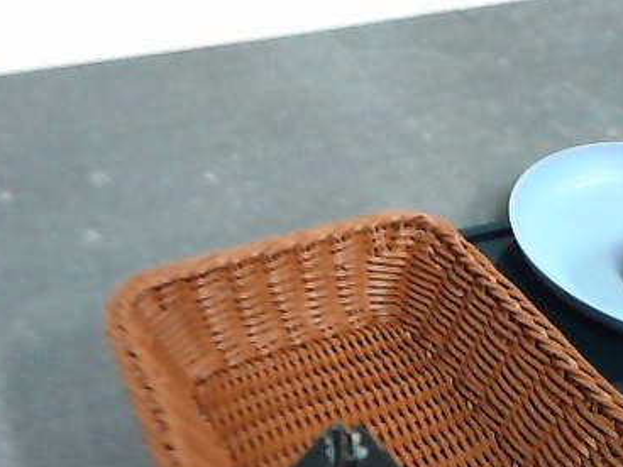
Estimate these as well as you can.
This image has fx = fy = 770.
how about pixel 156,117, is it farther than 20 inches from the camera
yes
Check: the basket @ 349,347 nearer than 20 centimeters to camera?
no
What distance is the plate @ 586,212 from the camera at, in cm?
53.5 centimeters
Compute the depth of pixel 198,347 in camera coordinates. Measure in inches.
15.8 inches
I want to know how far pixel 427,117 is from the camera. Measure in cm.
65.6 centimeters
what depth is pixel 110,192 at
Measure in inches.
22.1 inches
